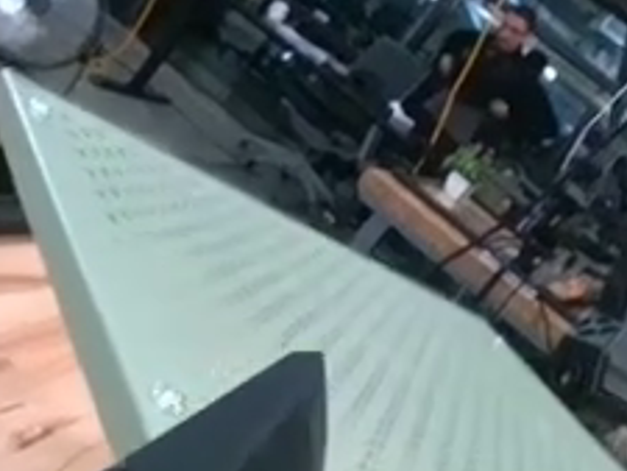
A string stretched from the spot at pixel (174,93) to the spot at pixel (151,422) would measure 158.5 in.
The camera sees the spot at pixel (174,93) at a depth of 163.5 in.
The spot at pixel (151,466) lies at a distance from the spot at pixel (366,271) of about 17.8 in.
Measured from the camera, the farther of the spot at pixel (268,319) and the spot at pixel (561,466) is the spot at pixel (561,466).
